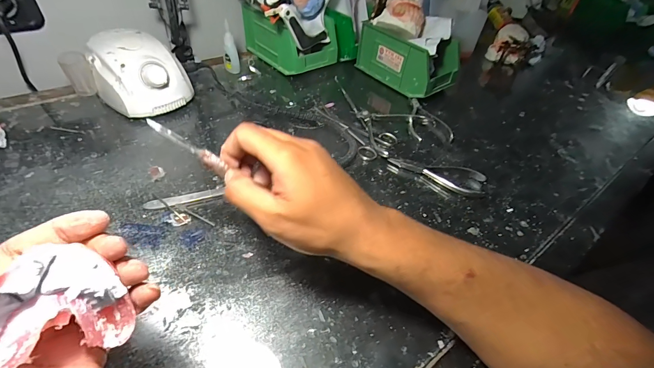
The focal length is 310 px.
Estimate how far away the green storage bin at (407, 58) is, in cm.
58.5
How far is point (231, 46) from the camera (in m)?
0.535
